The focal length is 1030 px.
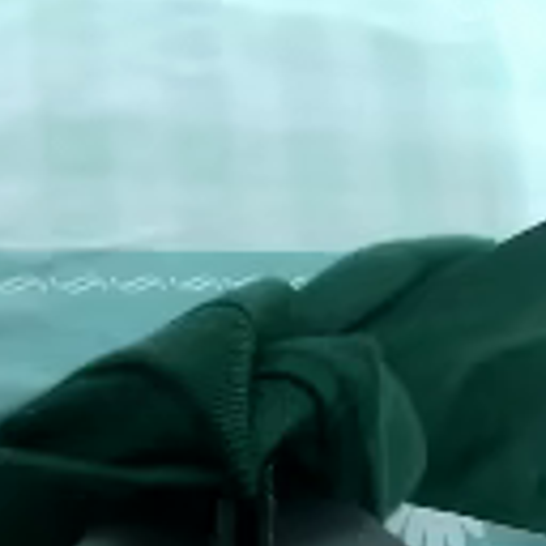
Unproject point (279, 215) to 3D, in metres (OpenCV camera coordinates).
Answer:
(0.004, -0.034, 0.600)

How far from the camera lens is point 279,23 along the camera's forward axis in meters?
0.636

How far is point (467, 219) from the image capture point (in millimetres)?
678

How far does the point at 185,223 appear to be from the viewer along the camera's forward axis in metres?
0.567

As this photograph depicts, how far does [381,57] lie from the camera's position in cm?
67.2

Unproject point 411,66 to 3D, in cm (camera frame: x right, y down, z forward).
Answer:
(9.1, -13.6, 68.3)

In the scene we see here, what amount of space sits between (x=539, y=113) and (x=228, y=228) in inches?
10.96

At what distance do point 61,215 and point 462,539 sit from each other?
30.9 cm

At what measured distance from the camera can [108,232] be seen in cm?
54.3

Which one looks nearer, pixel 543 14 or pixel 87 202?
pixel 87 202

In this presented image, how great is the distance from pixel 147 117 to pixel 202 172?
0.043m

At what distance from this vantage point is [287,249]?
0.597m

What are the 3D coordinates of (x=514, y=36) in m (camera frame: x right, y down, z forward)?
(0.171, -0.168, 0.738)

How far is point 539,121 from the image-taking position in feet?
2.402

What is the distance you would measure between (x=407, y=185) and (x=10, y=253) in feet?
0.868

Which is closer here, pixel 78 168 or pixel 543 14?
pixel 78 168

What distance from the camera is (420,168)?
0.666 meters

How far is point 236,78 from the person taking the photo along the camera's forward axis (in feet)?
2.002

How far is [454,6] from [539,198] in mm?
145

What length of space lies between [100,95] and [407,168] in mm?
208
